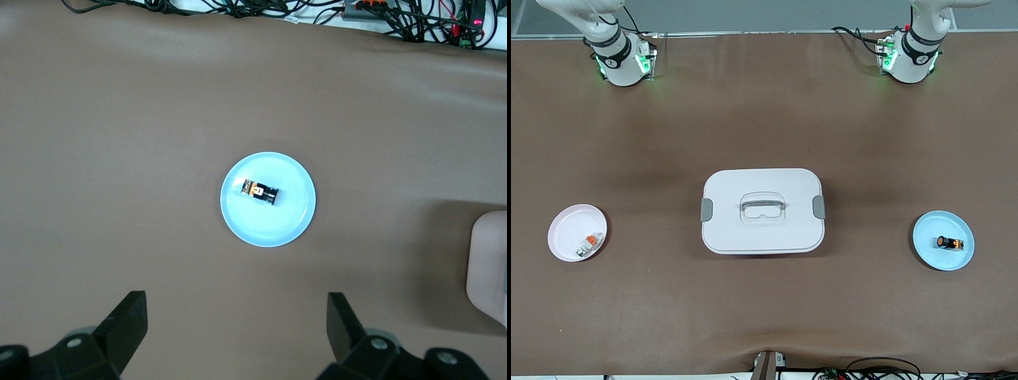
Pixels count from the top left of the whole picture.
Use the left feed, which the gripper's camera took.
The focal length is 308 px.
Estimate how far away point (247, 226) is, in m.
0.613
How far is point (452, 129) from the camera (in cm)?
60.9
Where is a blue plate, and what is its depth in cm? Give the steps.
Position in the image: (289, 225)
Edge pixels: (219, 200), (315, 200)
Size in pixels = 315 - 219 = 96 px
True size ≈ 18.8 cm
Distance from the camera = focal length × true size / size in pixels = 308 × 18.8 / 96 = 60.3 cm
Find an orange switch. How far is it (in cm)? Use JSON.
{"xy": [260, 191], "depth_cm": 58.2}
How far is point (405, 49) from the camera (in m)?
0.614
